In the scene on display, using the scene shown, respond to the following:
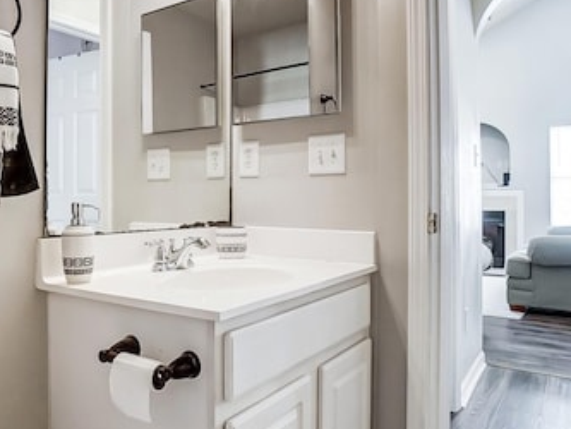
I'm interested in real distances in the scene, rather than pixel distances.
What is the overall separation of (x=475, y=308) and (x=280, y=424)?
2168 millimetres

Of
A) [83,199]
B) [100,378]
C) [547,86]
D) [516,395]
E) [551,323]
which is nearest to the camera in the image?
[100,378]

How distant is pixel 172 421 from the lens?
101cm

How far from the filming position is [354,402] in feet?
4.85

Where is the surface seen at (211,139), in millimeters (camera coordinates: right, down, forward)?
(-300, -297, 1879)

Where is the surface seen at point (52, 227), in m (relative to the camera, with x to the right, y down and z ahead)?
(-0.64, 0.03, 1.26)

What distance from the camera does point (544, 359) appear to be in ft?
10.7

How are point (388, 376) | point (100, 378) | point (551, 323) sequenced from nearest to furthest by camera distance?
point (100, 378) → point (388, 376) → point (551, 323)

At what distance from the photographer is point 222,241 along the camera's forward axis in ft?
5.60

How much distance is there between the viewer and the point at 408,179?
59.2 inches

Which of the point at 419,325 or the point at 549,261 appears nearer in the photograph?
the point at 419,325

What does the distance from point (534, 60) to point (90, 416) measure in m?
7.63

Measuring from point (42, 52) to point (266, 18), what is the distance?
87cm

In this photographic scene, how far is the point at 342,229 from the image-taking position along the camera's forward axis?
164 cm

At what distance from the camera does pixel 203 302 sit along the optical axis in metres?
1.01

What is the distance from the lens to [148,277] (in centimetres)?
137

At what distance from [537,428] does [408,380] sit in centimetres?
119

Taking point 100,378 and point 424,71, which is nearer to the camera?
point 100,378

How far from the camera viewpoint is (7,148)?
3.49ft

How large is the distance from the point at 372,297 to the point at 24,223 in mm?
1073

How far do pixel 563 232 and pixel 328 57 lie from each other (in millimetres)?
4642

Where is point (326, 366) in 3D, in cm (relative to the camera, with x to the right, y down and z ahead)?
(10, 41, 133)

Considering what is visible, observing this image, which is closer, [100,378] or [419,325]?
[100,378]
